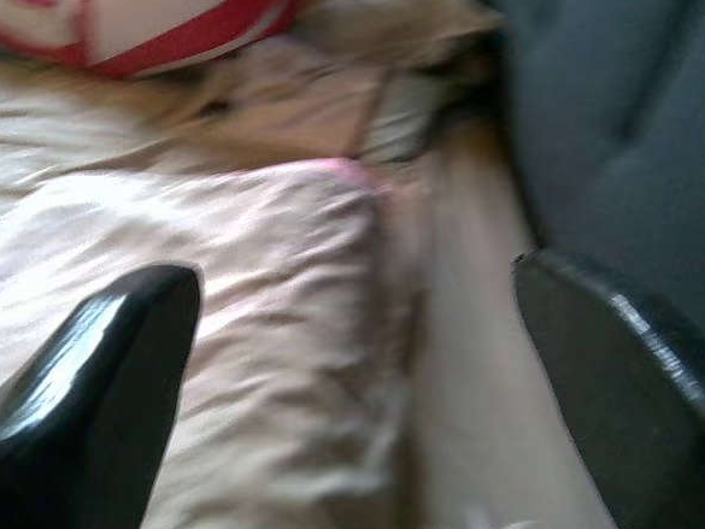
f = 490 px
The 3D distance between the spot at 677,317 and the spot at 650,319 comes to 0.4 centimeters.
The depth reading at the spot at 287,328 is 30.5 centimeters.
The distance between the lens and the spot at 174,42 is 69.5 centimeters.
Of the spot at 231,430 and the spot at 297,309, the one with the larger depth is the spot at 297,309.
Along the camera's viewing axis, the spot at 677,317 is 6.8 centimeters out.
